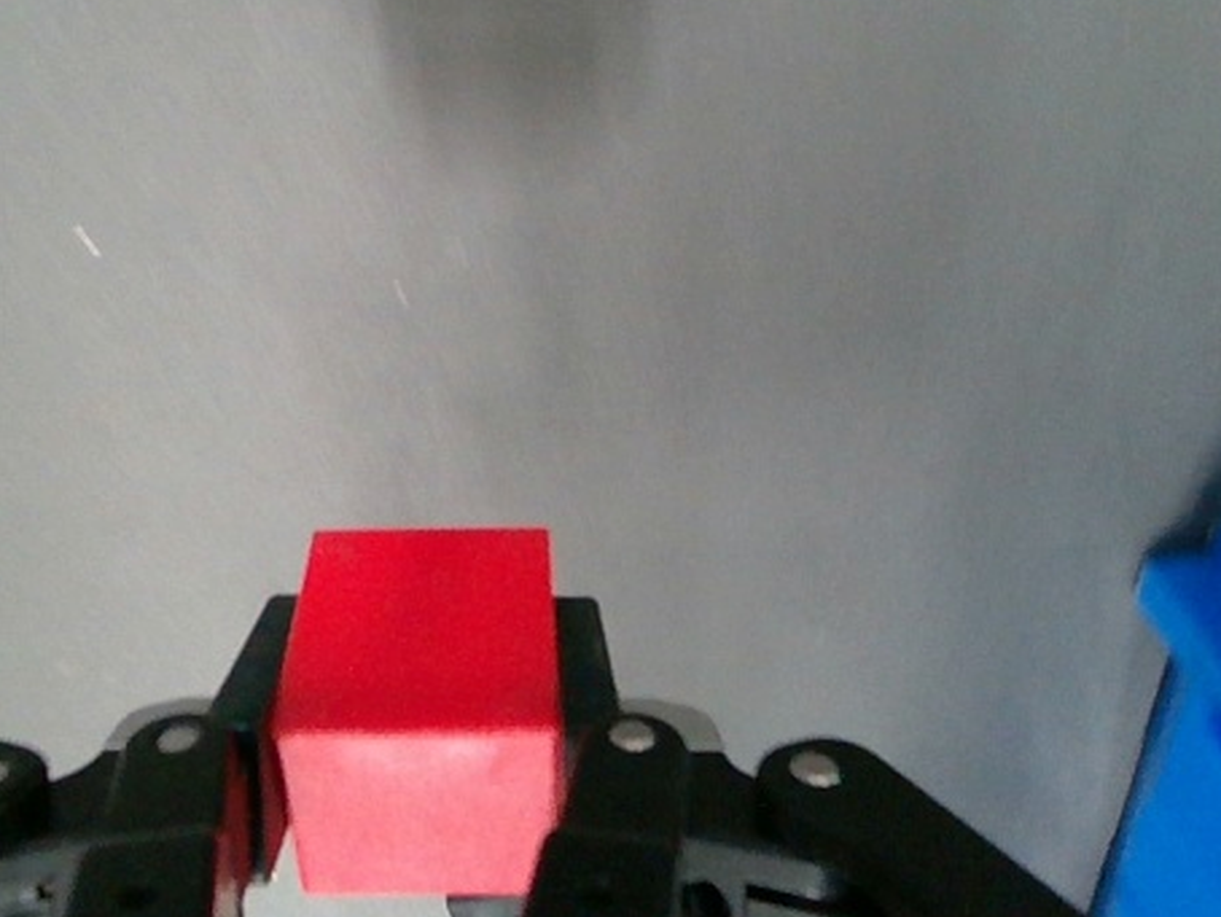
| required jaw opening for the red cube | 34 mm |
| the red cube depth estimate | 123 mm |
